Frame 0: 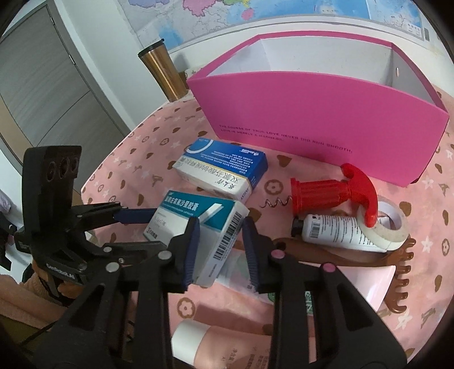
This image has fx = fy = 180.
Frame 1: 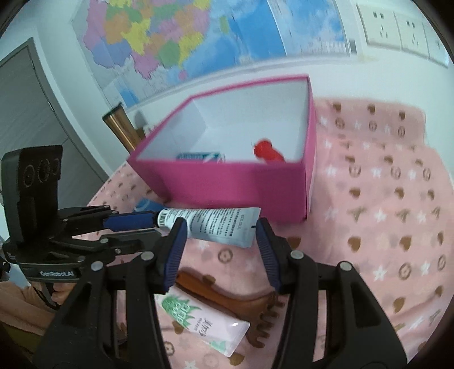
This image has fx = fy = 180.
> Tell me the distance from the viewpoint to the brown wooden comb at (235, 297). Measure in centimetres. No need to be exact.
16 cm
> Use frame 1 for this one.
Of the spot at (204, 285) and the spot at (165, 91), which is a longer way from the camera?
The spot at (165, 91)
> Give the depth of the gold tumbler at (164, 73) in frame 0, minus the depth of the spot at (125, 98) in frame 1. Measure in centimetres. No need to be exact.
-16 cm
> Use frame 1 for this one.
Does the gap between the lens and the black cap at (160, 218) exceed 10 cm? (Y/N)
Y
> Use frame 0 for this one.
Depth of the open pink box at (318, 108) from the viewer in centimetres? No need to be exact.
13 cm
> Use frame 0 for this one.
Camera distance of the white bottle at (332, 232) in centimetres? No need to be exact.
11 cm
